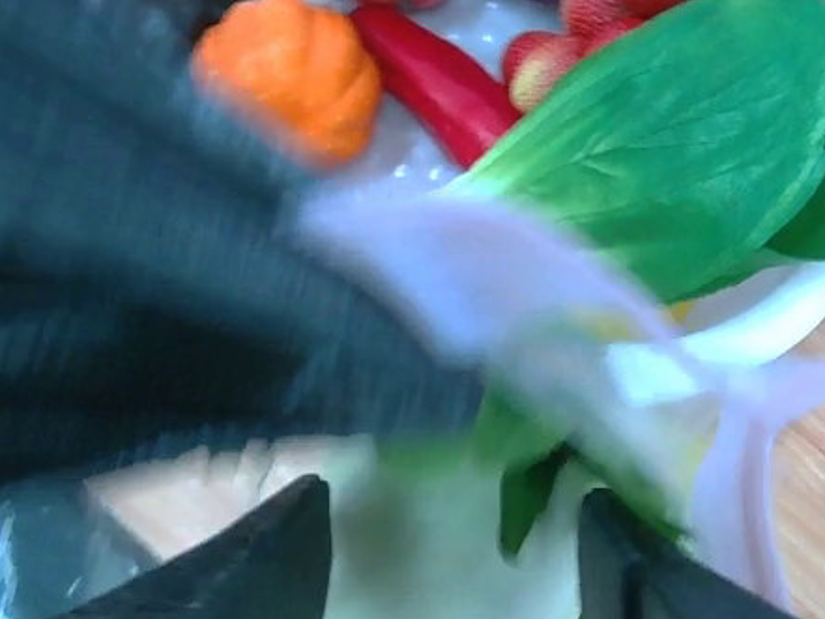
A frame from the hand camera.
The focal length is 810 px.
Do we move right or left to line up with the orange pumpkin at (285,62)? left
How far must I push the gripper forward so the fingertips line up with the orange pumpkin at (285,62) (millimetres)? 241
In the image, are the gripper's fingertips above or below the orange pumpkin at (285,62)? below
